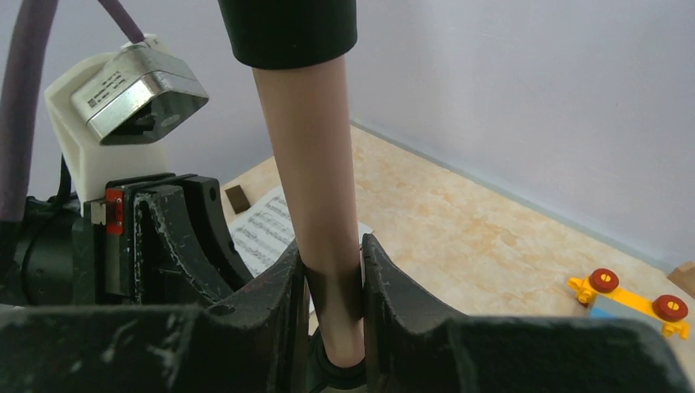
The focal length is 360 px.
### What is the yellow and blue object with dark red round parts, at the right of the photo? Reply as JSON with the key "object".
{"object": "toy car"}

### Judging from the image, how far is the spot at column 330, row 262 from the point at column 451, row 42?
About 564mm.

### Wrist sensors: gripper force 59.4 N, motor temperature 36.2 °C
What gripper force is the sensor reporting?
59.4 N

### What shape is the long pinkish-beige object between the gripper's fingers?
A long cylinder

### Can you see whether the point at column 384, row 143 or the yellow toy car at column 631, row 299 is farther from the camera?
The point at column 384, row 143.

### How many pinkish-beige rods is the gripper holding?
The gripper is holding one pinkish-beige rod.

